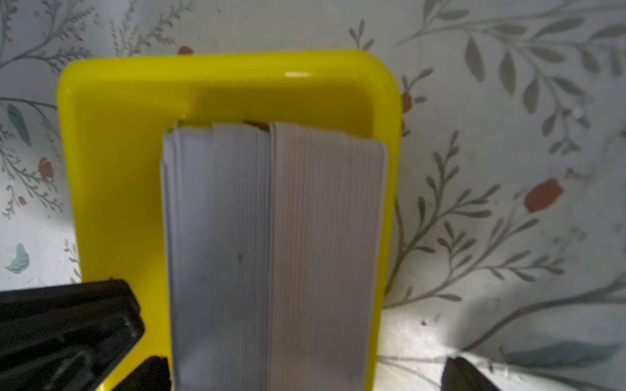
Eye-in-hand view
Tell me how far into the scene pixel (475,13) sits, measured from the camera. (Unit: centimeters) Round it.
9
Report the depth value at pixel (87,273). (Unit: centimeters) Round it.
9
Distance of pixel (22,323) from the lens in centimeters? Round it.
7
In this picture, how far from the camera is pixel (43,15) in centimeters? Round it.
14
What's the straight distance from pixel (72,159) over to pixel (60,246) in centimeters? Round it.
11
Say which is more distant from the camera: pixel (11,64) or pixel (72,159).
pixel (11,64)
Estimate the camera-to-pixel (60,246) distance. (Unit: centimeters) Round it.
17
